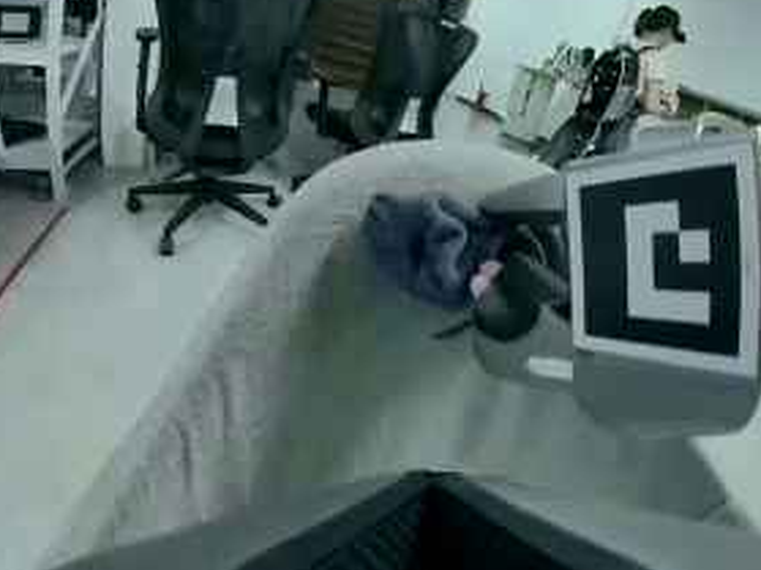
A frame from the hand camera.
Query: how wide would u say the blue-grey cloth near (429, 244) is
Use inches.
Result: It measures about 2.7 in.
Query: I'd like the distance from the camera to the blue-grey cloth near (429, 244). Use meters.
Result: 0.216 m.
